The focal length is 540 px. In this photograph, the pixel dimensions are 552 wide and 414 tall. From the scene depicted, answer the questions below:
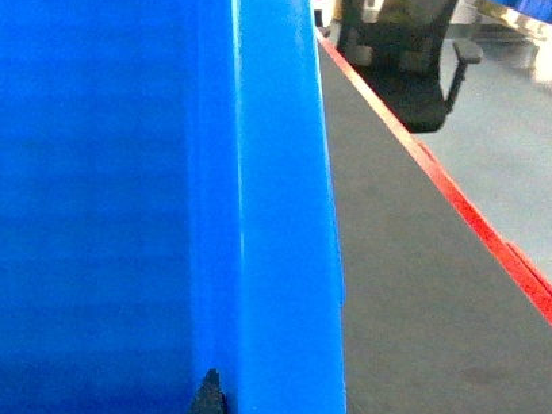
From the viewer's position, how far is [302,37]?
0.324 ft

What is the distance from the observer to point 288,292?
0.079 metres

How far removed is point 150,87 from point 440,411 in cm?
32.9

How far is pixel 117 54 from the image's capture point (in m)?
0.274

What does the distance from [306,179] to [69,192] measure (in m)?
0.188

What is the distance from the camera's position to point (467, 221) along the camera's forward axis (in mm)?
677

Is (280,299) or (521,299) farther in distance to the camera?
(521,299)

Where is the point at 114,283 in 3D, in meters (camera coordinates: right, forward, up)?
(-0.072, 0.233, -0.034)

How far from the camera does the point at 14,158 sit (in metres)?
0.248

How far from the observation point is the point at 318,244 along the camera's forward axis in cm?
8.2

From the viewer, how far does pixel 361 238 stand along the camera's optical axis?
2.067 ft

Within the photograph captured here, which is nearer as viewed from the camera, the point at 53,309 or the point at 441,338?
the point at 53,309

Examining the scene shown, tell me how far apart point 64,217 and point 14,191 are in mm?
27

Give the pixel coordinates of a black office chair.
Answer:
[411, 23]

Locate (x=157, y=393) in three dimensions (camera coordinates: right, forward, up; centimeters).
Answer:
(-5.0, 21.8, -7.8)

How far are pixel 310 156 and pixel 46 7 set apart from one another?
242 mm

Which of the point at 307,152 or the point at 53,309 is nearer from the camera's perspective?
the point at 307,152

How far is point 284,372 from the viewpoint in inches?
2.97
